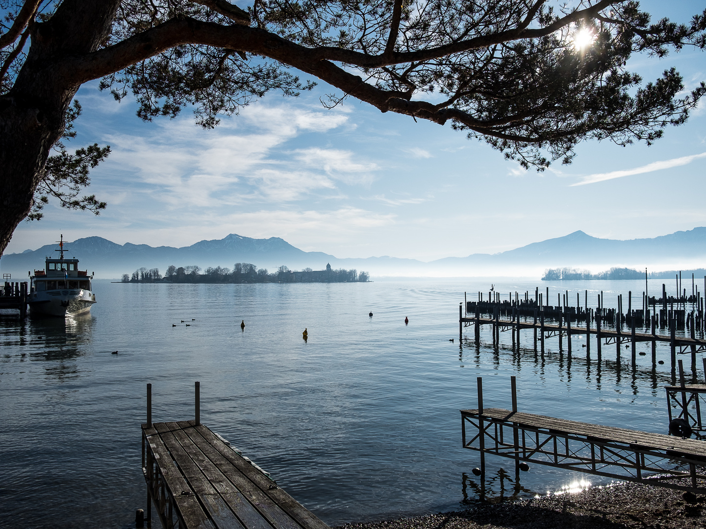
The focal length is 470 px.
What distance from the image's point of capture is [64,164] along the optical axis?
7.96 meters

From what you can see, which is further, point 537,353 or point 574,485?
point 537,353

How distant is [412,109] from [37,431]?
54.3ft

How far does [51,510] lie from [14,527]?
0.79 metres

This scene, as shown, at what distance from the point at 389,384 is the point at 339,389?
8.77 ft

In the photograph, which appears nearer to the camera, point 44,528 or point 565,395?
point 44,528

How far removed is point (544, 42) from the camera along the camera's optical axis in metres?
6.43

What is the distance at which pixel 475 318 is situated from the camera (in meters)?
42.4

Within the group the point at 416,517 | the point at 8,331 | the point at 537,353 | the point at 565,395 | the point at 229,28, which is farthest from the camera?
the point at 8,331

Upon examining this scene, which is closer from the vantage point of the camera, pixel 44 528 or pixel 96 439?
pixel 44 528

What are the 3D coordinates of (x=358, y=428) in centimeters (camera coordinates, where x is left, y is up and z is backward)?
(-18, -559, -1589)

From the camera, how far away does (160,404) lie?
18649 millimetres

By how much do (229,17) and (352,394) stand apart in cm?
1773

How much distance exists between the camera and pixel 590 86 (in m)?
6.86

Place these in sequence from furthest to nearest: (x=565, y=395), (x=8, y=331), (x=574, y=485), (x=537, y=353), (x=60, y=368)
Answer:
(x=8, y=331), (x=537, y=353), (x=60, y=368), (x=565, y=395), (x=574, y=485)

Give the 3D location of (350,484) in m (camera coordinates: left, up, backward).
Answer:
(0.06, -5.39, -11.46)

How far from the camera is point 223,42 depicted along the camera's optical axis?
4712 mm

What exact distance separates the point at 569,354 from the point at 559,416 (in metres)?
16.7

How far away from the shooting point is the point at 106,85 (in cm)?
770

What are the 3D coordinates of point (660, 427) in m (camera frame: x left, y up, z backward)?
(-10.25, -5.46, -15.96)

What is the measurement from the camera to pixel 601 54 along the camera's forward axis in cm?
629

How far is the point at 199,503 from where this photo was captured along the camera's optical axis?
542 centimetres

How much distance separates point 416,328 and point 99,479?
4288 cm
